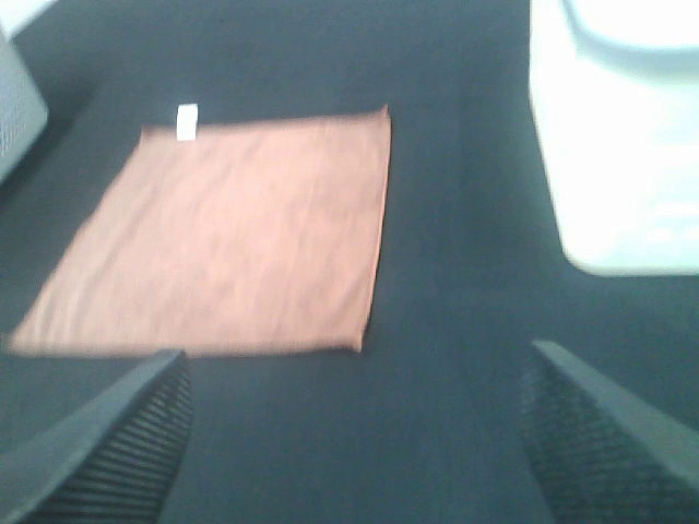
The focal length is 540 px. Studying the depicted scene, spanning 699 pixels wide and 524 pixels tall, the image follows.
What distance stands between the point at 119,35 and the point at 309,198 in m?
0.594

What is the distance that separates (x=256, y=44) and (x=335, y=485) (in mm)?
693

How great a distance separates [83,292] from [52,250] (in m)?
0.085

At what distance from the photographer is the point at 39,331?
1.670 feet

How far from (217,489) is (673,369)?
1.105 ft

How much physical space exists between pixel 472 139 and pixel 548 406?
1.791 ft

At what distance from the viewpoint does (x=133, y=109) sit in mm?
769

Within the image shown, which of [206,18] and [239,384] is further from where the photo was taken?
[206,18]

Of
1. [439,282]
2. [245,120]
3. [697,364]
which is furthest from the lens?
[245,120]

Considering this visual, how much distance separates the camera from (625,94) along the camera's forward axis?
34.2 cm

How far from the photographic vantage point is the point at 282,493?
0.377m

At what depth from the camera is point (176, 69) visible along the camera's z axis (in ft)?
2.738

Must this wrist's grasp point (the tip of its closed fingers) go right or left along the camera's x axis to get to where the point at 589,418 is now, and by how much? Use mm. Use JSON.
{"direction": "right", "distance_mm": 39}

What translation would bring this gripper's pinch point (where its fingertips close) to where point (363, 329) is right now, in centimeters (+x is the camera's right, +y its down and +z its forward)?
(1.1, 4.2, 34.1)

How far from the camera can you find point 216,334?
47.8 cm

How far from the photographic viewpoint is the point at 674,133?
351 millimetres

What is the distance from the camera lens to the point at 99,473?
8.1 centimetres

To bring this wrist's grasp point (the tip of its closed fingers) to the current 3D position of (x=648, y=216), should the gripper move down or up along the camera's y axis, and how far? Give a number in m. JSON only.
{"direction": "up", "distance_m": 0.051}

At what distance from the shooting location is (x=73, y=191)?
0.654 meters

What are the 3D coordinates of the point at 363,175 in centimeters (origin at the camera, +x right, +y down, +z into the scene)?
(1.5, -7.5, 60.3)

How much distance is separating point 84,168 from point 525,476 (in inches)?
23.64

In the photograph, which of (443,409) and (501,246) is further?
(501,246)

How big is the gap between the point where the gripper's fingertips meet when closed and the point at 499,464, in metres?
0.294

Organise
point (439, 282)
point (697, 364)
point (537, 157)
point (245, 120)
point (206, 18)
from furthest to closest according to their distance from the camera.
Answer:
1. point (206, 18)
2. point (245, 120)
3. point (537, 157)
4. point (439, 282)
5. point (697, 364)

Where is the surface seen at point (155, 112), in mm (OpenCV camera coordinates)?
(-266, -178, 754)

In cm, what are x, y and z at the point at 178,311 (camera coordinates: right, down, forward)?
(-15.7, 6.3, 50.2)

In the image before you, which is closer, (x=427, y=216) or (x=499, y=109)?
(x=427, y=216)
